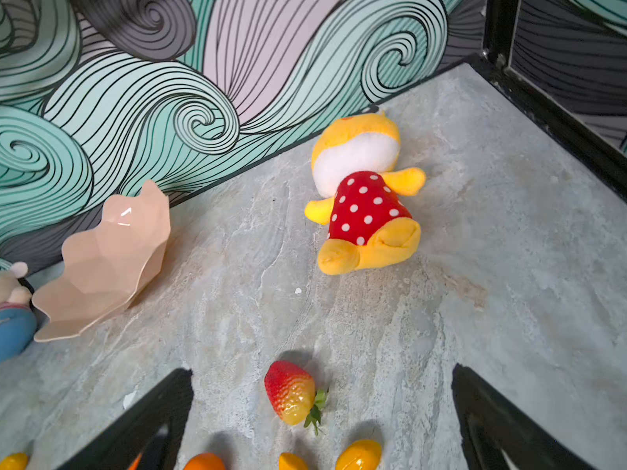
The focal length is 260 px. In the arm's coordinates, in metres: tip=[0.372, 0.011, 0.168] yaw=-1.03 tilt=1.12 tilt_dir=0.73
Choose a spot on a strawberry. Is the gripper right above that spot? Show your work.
Strawberry: pixel (299, 404)
Where the gripper would land: (391, 408)
Offset right in the picture ≈ -0.071 m
Offset up in the picture ≈ 0.004 m
Picture right, in the arm's axes = (cos(yaw), sin(yaw)) = (cos(-1.03), sin(-1.03)) = (0.515, -0.857)
Picture up, in the arm's axes = (-sin(yaw), cos(yaw)) = (0.857, 0.515)
Move = offset right × picture right + offset up × picture up = -0.071 × (0.515, -0.857) + 0.004 × (0.857, 0.515) = (-0.033, 0.063) m
Target = tip + move = (0.372, 0.011) + (-0.033, 0.063) = (0.339, 0.074) m
Distance to move = √((-0.033)² + 0.063²) = 0.071 m
Lined up (within 0.02 m)? 0.071 ≥ 0.02, so no
